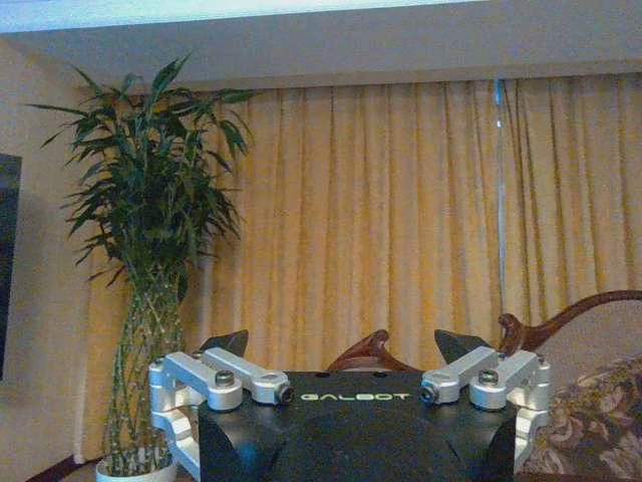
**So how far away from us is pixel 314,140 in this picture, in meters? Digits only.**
2.45

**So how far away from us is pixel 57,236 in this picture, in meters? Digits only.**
2.22

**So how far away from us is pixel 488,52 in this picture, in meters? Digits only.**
2.02

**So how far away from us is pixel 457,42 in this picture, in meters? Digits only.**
1.93

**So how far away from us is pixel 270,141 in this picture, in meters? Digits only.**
2.48

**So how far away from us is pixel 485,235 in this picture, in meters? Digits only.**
2.26

